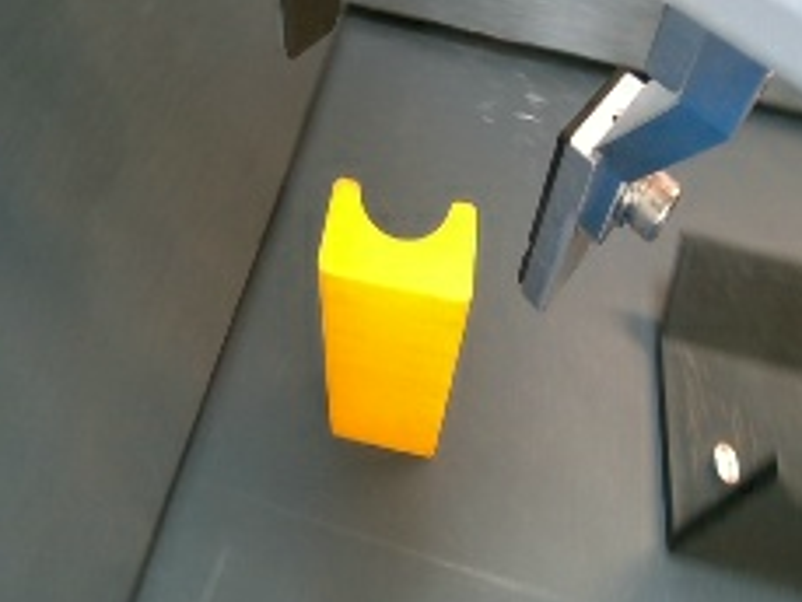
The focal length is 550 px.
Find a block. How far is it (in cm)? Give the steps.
Pixel: (393, 313)
Edges: (322, 304), (463, 333)
Span in the image = sqrt((463 - 322)^2 + (333 - 304)^2) = 144 px
Actual span: about 4.6 cm
Depth = focal length * actual span / span in the image = 550 * 4.6 / 144 = 17.6 cm
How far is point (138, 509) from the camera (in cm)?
21.6
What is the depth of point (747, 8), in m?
0.060
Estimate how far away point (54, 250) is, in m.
0.207
